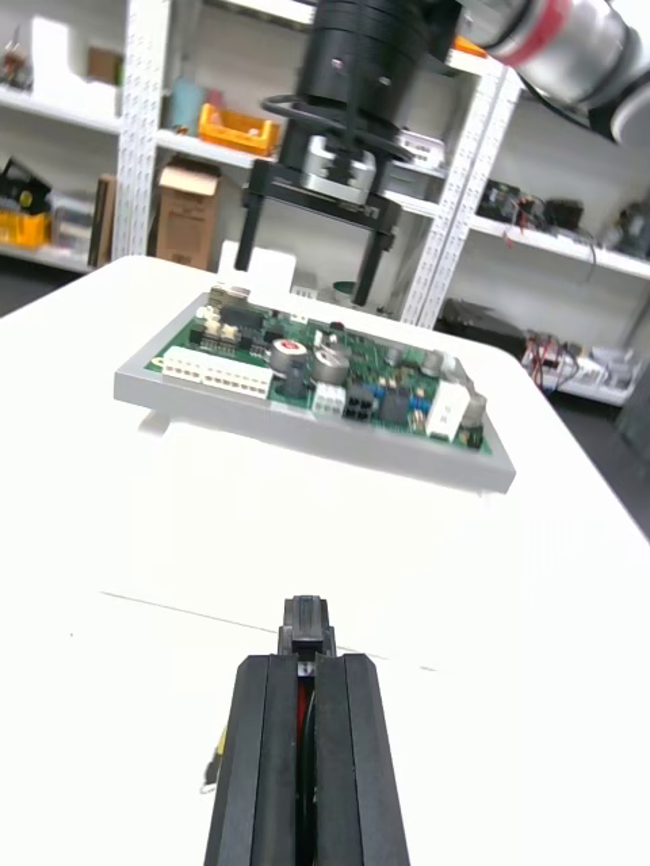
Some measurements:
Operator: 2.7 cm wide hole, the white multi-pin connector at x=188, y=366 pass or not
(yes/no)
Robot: yes
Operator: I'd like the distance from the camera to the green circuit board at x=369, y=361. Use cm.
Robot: 34.8
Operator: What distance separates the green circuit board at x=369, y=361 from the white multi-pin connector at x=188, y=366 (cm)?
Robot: 13.1
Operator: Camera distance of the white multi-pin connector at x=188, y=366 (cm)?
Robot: 26.0
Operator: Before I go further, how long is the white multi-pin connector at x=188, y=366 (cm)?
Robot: 5.3
